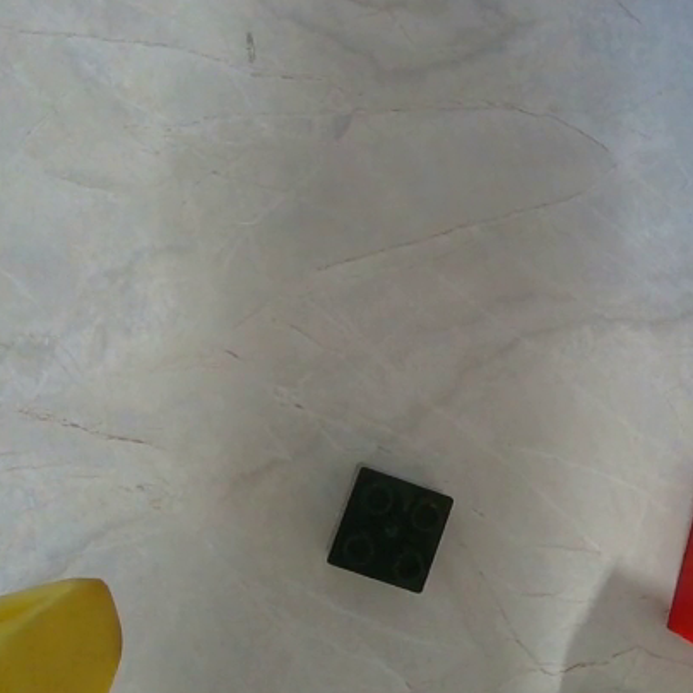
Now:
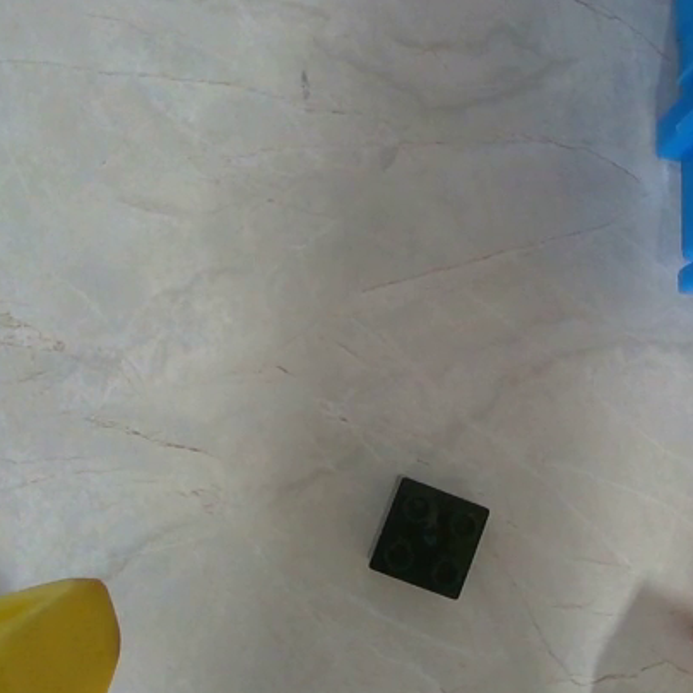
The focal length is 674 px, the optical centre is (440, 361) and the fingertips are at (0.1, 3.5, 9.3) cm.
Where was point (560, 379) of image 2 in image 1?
[526, 359]
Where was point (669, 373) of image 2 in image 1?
[640, 352]
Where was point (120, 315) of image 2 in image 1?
[53, 299]
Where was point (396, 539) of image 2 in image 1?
[355, 533]
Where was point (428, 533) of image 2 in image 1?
[389, 525]
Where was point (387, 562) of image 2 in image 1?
[346, 556]
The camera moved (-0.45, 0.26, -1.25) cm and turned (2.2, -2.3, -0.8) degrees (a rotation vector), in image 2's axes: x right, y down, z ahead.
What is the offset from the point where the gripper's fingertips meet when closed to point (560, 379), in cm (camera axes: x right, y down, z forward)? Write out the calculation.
In image 1: (526, 359)
Lens distortion: small
Without the rotation = (526, 359) rotated by (-2.2, 2.3, 0.8) degrees = (554, 386)
Parallax in y = 386 - 379 = 7 px, too small to triangulate
Depth ~ 25.1 cm
Right of the camera = (x - centre x) * depth / focal length = (560 - 440) * 25.1 / 674 = 4.5 cm
Down from the camera = (y - centre y) * depth / focal length = (379 - 361) * 25.1 / 674 = 0.7 cm
From the fingertips = (right, down, depth) - fingertips = (4.5, 0.7, 25.1) - (0.1, 3.5, 9.3) = (4.4, -2.8, 15.8) cm
Would closing now pinch that exact spot? no
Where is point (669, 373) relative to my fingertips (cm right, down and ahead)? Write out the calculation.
In image 1: (640, 352)
Lens distortion: small
Without the rotation = (640, 352) rotated by (-2.2, 2.3, 0.8) degrees = (670, 381)
Parallax in y = 381 - 373 = 8 px, too small to triangulate
Depth ~ 25.7 cm
Right of the camera = (x - centre x) * depth / focal length = (669 - 440) * 25.7 / 674 = 8.7 cm
Down from the camera = (y - centre y) * depth / focal length = (373 - 361) * 25.7 / 674 = 0.5 cm
From the fingertips = (right, down, depth) - fingertips = (8.7, 0.5, 25.7) - (0.1, 3.5, 9.3) = (8.6, -3.0, 16.4) cm
Would closing now pinch that exact spot? no
